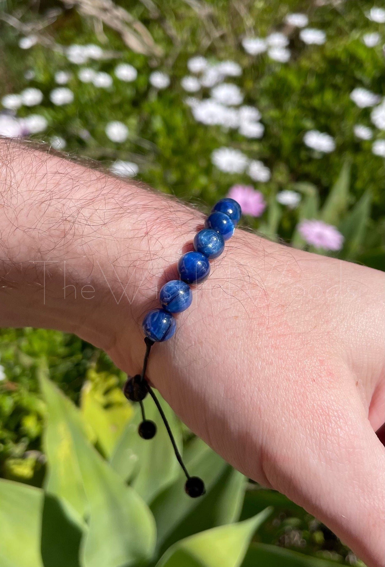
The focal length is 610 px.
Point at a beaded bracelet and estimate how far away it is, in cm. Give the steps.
Pixel: (178, 304)
Opposite edges: (150, 438), (221, 200)
Size in pixels = sqrt((221 - 150)^2 + (438 - 200)^2) = 248 px
Real size: about 7.8 cm
Depth = focal length * real size / size in pixels = 610 * 7.8 / 248 = 19.2 cm
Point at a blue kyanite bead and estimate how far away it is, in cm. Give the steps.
Pixel: (175, 296)
Opposite edges: (164, 308), (187, 284)
Size in pixels = sqrt((187 - 164)^2 + (308 - 284)^2) = 33 px
Real size: about 1.0 cm
Depth = focal length * real size / size in pixels = 610 * 1.0 / 33 = 18.5 cm
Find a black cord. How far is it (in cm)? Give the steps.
Pixel: (169, 429)
Opposite edges: (146, 381), (189, 478)
Size in pixels = sqrt((189 - 146)^2 + (478 - 381)^2) = 106 px
Real size: about 3.4 cm
Depth = focal length * real size / size in pixels = 610 * 3.4 / 106 = 19.6 cm
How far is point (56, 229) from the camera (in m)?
0.198
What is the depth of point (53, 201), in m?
0.201
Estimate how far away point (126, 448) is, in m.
0.246
